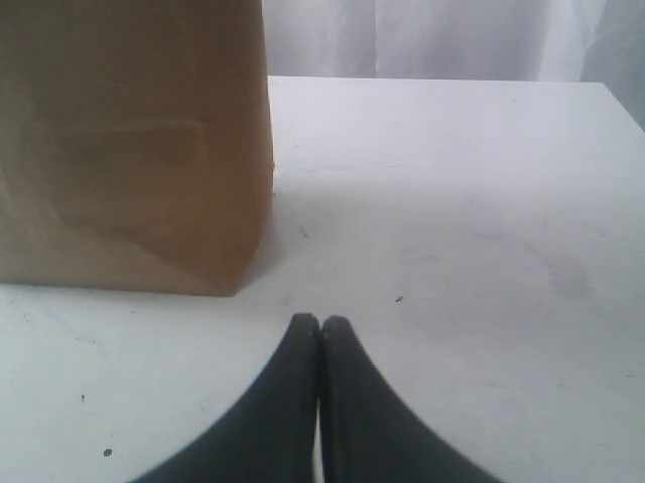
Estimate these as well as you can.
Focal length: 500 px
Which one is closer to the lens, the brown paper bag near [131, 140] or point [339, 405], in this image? point [339, 405]
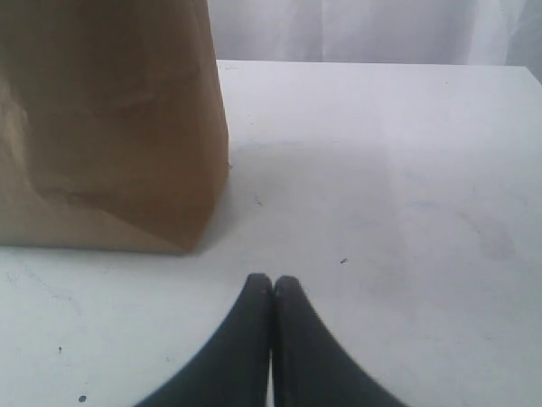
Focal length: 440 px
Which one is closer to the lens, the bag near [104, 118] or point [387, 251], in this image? bag near [104, 118]
